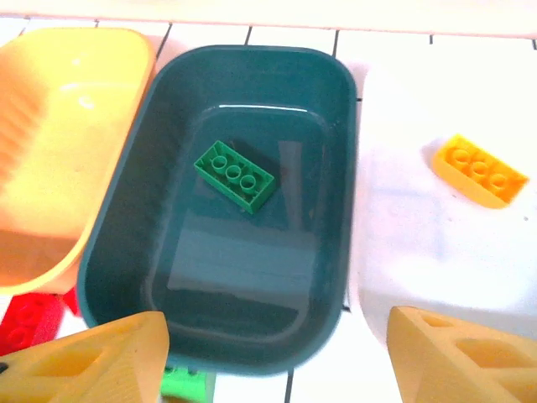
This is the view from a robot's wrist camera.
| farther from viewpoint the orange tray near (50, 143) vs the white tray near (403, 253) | The orange tray |
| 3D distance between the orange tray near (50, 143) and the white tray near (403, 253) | 35.1 cm |
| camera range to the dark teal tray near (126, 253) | 24.4 cm |
